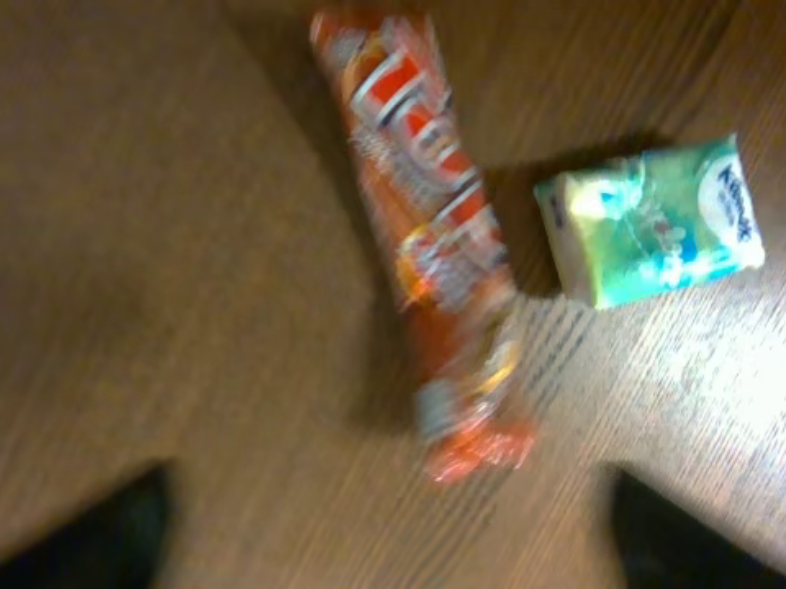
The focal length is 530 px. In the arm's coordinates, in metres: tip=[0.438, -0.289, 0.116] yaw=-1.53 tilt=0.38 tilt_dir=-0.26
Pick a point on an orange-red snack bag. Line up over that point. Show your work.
Orange-red snack bag: pixel (436, 229)
Going straight down, the gripper lands at: (352, 357)
Gap right in the picture: about 0.028 m
Gap up in the picture: about 0.051 m
Picture right, in the arm's axes = (cos(yaw), sin(yaw)) = (cos(-1.53), sin(-1.53)) = (0.041, -0.999)
Picture up, in the arm's axes = (-sin(yaw), cos(yaw)) = (0.999, 0.041)
Move = gap right * picture right + gap up * picture up = 0.028 * (0.041, -0.999) + 0.051 * (0.999, 0.041) = (0.052, -0.026) m
New position = tip + move = (0.438, -0.289) + (0.052, -0.026) = (0.490, -0.315) m
Length of the move = sqrt(0.052^2 + (-0.026)^2) = 0.058 m
Lined up to begin with (within 0.02 m)? 0.058 >= 0.02, so no
